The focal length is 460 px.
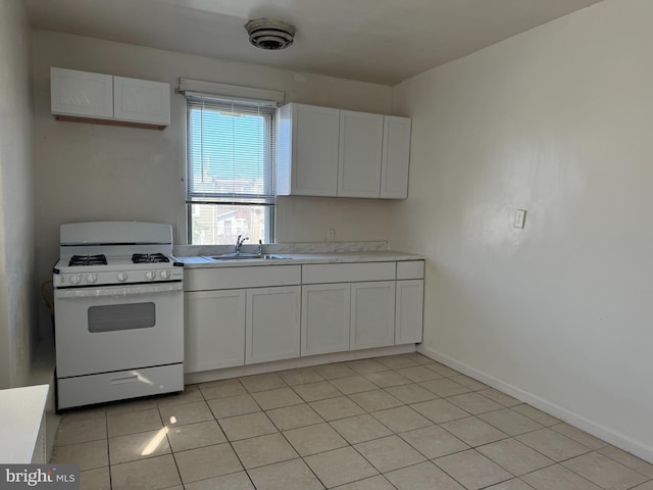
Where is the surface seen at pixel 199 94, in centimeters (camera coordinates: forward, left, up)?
(357, 99, 118)

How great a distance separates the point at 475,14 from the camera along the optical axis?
108 inches

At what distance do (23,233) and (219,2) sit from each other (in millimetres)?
1706

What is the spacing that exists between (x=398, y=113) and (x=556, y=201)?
1922mm

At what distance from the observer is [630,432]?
2.45 meters

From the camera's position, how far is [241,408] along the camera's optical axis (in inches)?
112

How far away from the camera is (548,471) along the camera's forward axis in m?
2.25

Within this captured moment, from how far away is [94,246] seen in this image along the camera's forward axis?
317 centimetres

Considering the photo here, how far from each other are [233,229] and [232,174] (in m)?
0.46

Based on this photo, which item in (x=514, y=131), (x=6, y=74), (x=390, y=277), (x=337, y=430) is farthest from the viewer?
(x=390, y=277)

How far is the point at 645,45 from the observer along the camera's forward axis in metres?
2.35

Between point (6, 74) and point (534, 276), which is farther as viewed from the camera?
point (534, 276)

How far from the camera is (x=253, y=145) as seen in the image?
386 centimetres

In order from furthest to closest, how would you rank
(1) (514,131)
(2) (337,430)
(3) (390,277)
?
1. (3) (390,277)
2. (1) (514,131)
3. (2) (337,430)

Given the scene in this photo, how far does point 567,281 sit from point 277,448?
195 cm

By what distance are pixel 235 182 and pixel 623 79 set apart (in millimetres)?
2743

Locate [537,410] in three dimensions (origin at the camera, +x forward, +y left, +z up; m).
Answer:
(2.94, -1.36, -1.07)

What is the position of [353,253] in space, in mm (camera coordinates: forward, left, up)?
(4129, -245, -78)

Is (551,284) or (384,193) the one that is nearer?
(551,284)

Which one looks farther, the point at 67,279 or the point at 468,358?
the point at 468,358

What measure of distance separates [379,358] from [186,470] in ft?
6.73

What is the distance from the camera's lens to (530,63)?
9.77ft

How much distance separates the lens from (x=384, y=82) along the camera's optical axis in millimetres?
4262
